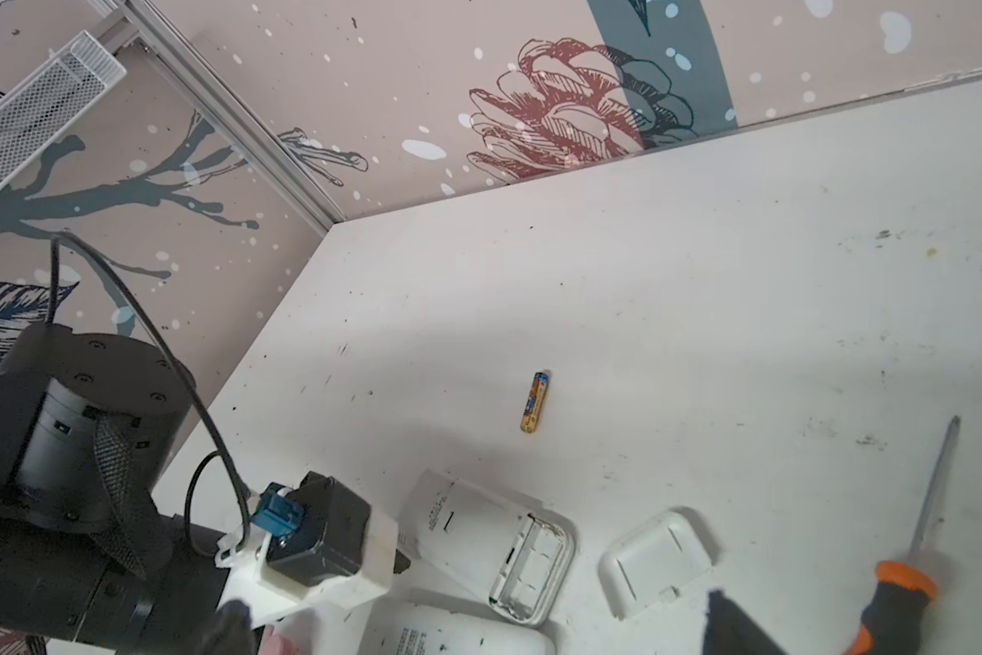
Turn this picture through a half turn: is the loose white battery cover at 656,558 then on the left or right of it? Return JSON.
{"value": "left"}
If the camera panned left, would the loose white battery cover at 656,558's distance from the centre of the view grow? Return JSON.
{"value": "yes"}
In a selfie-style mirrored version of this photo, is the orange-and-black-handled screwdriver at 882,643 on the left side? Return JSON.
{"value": "yes"}
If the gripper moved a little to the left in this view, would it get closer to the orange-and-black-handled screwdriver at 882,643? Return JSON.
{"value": "no"}
